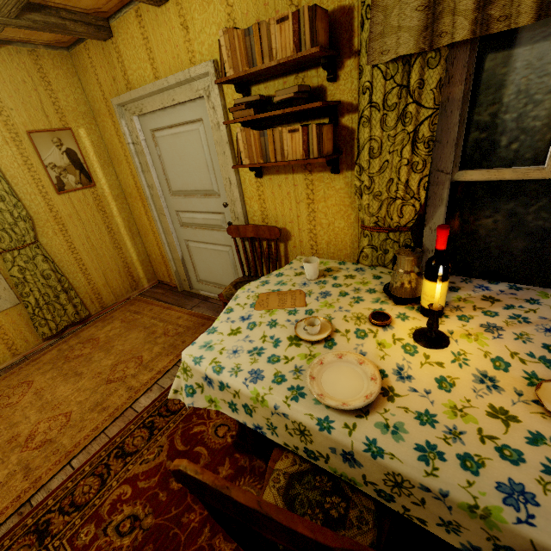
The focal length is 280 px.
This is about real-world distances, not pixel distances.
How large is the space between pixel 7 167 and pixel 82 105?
107 cm

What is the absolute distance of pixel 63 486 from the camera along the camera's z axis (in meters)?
1.77

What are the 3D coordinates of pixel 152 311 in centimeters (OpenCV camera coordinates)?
(-158, 46, 354)

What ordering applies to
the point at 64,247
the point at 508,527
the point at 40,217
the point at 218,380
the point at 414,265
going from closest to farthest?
the point at 508,527 < the point at 218,380 < the point at 414,265 < the point at 40,217 < the point at 64,247

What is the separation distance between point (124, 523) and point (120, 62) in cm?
366

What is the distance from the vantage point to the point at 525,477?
0.77m

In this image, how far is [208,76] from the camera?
2.18 m

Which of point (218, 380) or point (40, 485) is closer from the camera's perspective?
point (218, 380)

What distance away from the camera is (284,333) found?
1463 mm

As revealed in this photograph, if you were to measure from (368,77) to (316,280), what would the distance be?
1.20 metres

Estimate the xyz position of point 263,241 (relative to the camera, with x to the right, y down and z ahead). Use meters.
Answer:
(-0.12, -0.33, 2.68)

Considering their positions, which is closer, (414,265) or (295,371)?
(295,371)

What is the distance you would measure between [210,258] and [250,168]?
143 cm

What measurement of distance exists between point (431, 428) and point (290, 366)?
1.88 ft

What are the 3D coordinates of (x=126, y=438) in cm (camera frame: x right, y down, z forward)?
(-108, 119, 201)

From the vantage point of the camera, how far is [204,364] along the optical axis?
1351mm

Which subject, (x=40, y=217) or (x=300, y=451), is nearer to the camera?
(x=300, y=451)

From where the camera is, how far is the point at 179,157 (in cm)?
286

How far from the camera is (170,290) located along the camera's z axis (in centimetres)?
402

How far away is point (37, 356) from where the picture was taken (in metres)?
3.03

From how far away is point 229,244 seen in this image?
3.04m

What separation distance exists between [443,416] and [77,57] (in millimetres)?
4372

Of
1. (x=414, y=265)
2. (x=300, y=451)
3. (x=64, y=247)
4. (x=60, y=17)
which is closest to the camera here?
(x=300, y=451)
